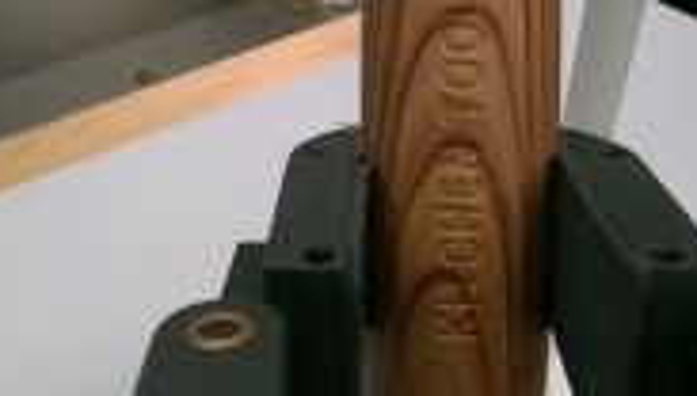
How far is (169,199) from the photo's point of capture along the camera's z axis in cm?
45.4

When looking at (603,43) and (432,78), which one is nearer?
(432,78)

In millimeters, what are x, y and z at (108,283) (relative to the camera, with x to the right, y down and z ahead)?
(-116, 41, 405)

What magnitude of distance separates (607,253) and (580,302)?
1.2cm

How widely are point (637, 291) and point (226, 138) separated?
17.20 inches

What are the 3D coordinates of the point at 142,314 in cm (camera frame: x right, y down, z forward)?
(-9.5, 5.3, 38.9)

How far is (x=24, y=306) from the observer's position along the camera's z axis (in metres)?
0.39

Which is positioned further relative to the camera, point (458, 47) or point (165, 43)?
point (165, 43)

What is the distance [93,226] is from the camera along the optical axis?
1.427 feet

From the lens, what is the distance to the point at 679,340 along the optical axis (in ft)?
0.25

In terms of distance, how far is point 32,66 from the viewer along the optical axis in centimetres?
169.9

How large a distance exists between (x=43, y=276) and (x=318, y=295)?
1.190ft

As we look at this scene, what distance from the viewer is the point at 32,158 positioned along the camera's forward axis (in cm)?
50.6

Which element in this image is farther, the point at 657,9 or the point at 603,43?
the point at 657,9

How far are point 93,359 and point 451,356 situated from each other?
301mm

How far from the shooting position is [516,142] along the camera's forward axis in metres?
0.09

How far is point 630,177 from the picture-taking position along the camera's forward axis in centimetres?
9.2
